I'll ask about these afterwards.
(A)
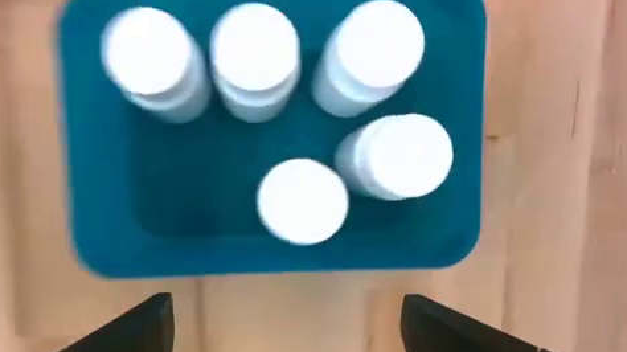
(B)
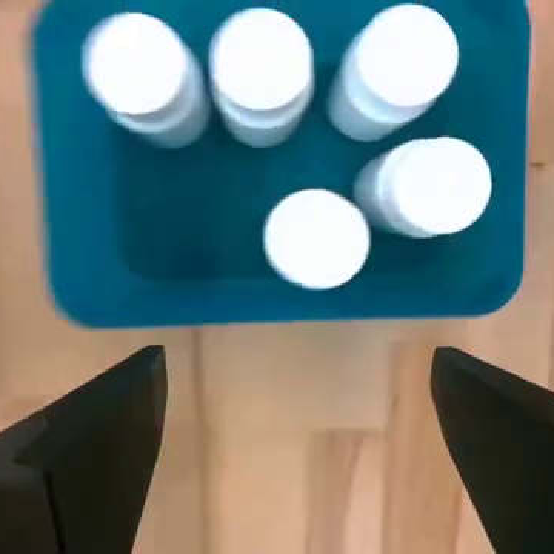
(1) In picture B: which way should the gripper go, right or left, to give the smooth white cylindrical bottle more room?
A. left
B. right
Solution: B.
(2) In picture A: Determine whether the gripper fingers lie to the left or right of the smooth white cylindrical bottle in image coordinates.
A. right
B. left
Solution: A.
